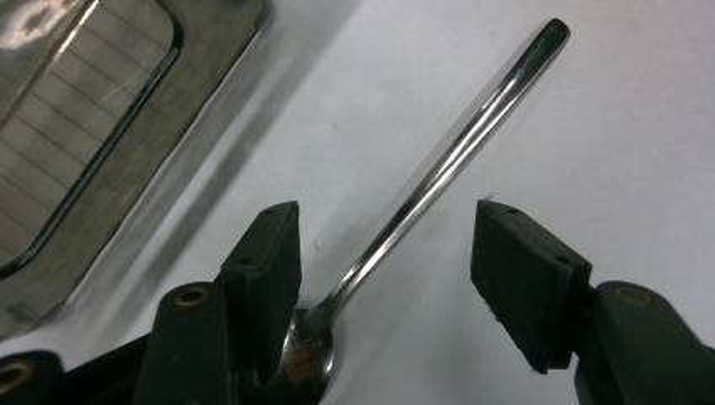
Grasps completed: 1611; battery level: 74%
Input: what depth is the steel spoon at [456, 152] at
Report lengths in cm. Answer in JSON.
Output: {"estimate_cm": 13.2}
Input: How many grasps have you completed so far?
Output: 1611 grasps
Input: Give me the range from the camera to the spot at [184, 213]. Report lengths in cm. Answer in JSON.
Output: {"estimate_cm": 13.4}
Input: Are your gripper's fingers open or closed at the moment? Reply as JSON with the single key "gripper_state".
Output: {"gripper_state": "open"}
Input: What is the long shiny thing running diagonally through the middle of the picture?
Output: A metal spoon
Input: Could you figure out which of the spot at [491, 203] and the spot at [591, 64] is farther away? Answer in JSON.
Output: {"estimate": "spot at [591, 64]"}
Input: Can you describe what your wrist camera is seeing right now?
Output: A shiny metal utensil lies diagonally on a plain white surface, running between my two black gripper fingers. In the upper left is part of a greyish, see-through object with a dark rounded outline and thin parallel lines.
